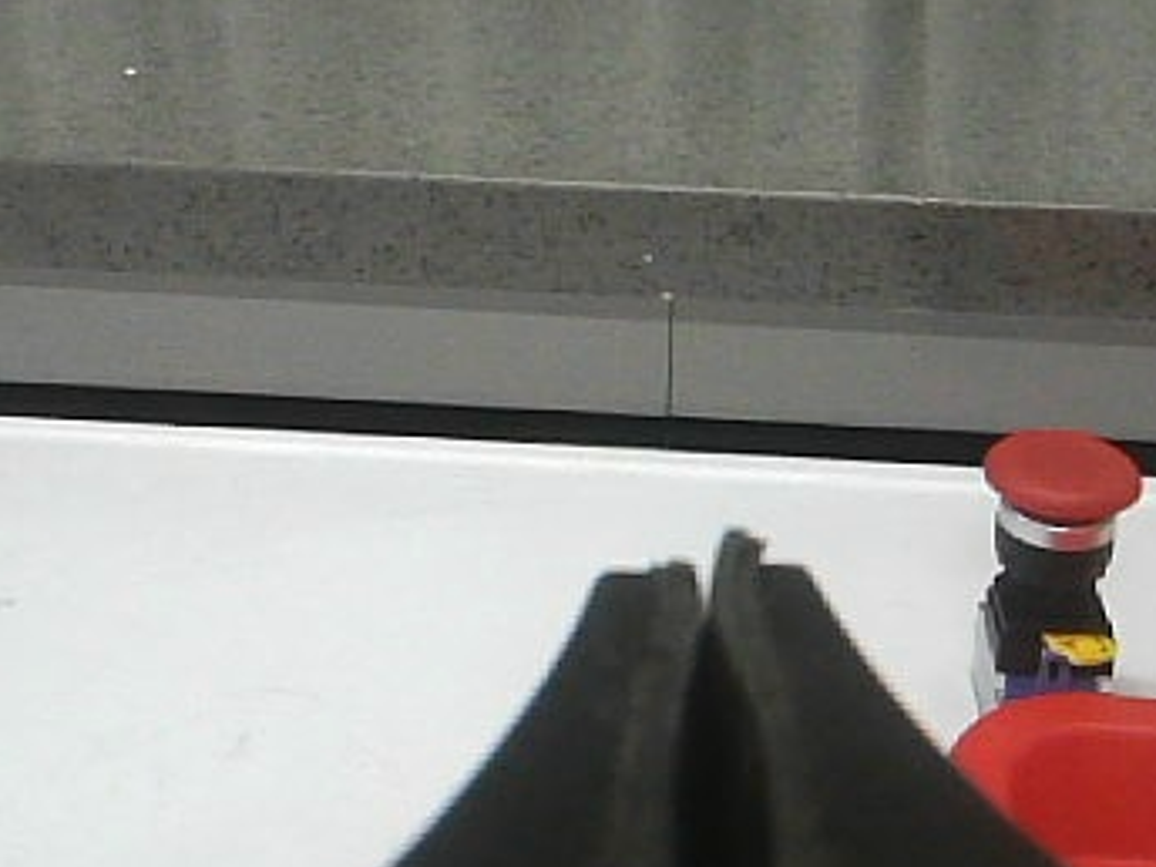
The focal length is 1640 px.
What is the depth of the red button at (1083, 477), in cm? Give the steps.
Real size ≈ 3.8 cm
Edge pixels: (989, 477), (1140, 477)
Size in the image = 1140 − 989 = 151 px
Depth = focal length × real size / size in the image = 1640 × 3.8 / 151 = 41.3 cm
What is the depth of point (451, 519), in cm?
53.2
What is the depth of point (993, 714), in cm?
39.1
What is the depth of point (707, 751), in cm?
10.9
